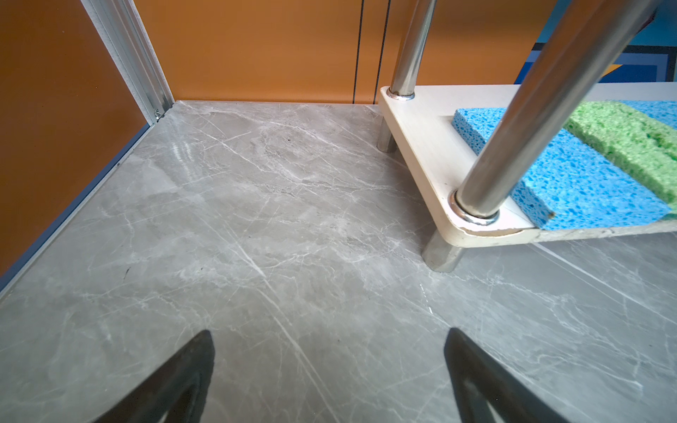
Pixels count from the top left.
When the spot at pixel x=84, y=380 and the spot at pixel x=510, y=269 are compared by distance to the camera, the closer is the spot at pixel x=84, y=380.
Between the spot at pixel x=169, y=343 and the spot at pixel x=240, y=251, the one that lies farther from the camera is the spot at pixel x=240, y=251.
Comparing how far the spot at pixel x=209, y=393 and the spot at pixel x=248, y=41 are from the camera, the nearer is the spot at pixel x=209, y=393.
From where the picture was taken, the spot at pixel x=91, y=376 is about 14.6 centimetres away.
